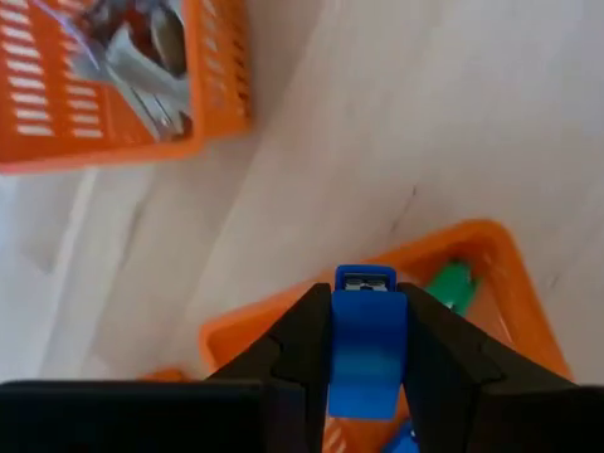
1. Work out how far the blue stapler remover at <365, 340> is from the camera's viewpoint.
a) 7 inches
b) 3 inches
b)
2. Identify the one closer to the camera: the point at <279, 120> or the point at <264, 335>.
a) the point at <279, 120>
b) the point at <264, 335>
b)
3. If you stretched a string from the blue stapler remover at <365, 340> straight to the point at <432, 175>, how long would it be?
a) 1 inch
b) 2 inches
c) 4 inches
c)
